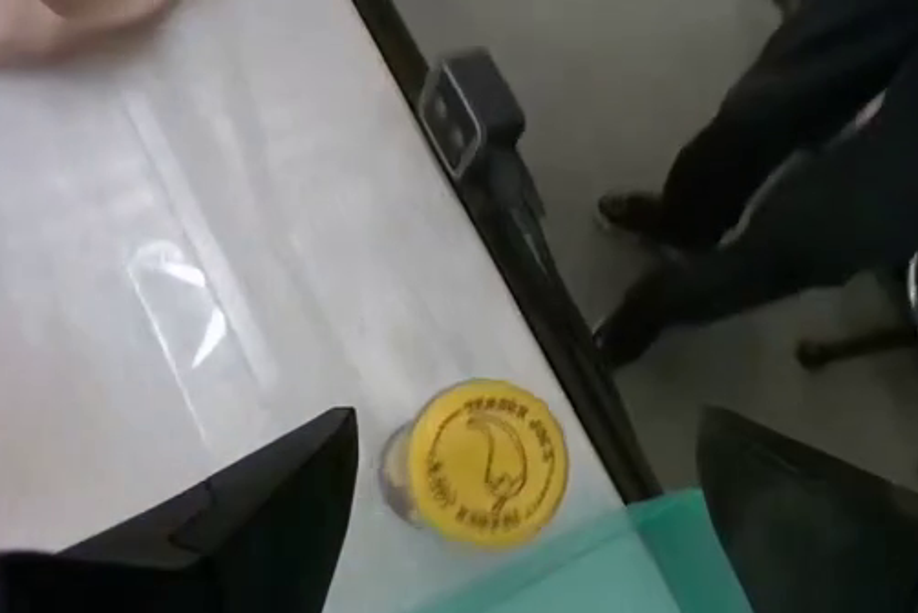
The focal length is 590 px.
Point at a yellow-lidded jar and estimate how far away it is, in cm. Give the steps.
Position in the image: (489, 463)
Opposite edges: (443, 537), (518, 387)
Size in the image = sqrt((518 - 443)^2 + (537 - 387)^2) = 168 px
Physical size ≈ 4.7 cm
Depth = focal length * physical size / size in the image = 590 * 4.7 / 168 = 16.5 cm
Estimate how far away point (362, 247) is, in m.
0.291
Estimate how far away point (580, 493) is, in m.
0.288
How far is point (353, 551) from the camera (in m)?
0.256
